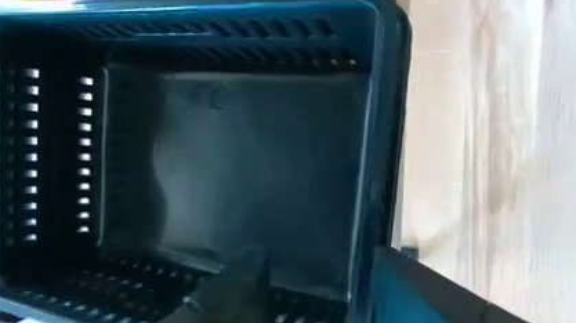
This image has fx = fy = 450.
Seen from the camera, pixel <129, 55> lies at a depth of 19.3 centimetres.
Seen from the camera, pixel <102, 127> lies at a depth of 21.0 centimetres.
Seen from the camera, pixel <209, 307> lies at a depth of 7.1 centimetres.
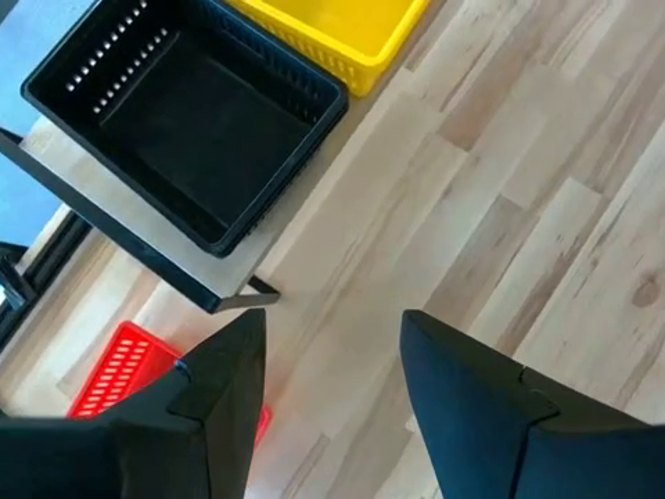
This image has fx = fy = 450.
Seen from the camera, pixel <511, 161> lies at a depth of 44.2 centimetres.
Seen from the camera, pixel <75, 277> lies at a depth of 43.7 centimetres.
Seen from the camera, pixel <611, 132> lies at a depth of 44.3 centimetres.
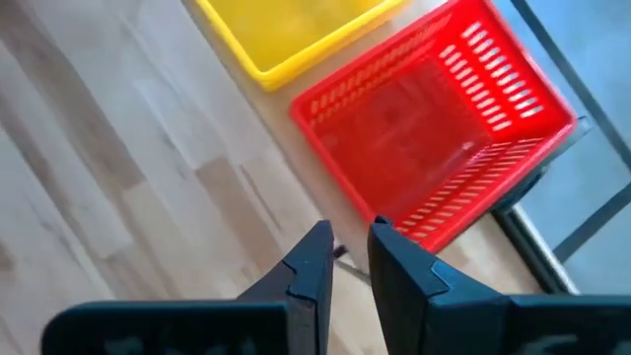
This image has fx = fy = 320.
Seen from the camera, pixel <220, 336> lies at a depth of 3.5 centimetres.
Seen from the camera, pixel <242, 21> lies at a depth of 23.5 centimetres.
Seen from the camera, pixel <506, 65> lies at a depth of 21.6 centimetres.
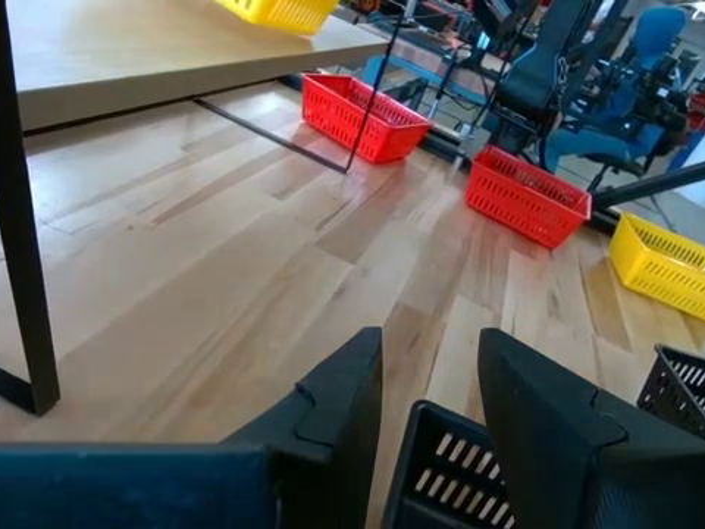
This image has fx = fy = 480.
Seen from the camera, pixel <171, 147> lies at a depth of 46.0 centimetres.
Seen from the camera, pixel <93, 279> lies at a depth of 29.5 centimetres.
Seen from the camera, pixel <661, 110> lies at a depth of 137.9 centimetres.
